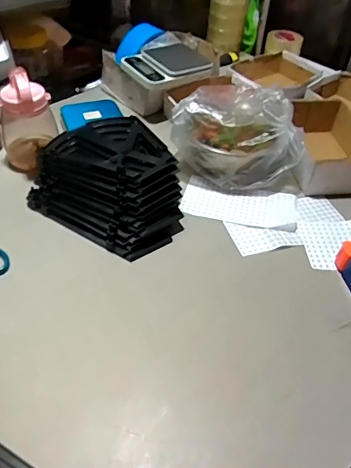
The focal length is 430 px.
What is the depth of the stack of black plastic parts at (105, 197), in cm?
86.2
